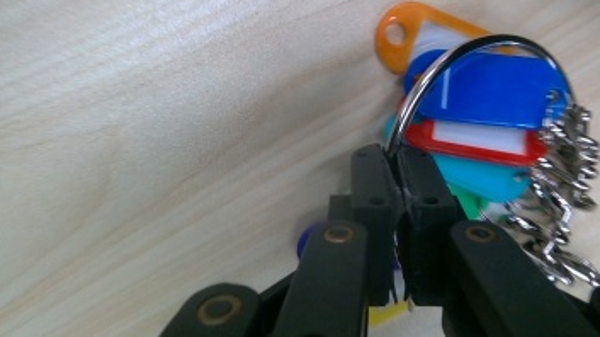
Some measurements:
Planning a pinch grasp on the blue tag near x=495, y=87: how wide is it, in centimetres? Approximately 1.7 cm.
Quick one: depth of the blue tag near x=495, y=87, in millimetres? The depth is 90 mm.
